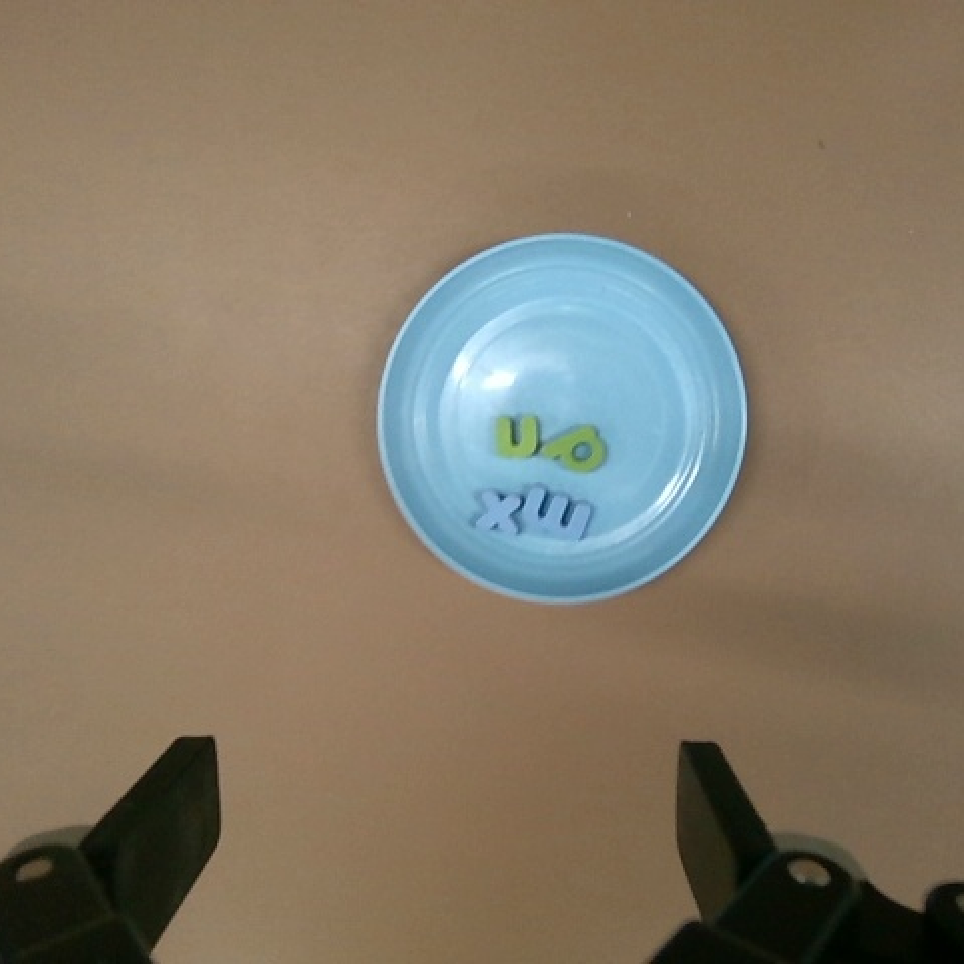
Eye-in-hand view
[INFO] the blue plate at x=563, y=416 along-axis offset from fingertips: 285 mm.
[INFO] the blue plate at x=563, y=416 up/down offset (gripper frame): Up 79 mm.
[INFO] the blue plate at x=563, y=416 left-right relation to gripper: Right.
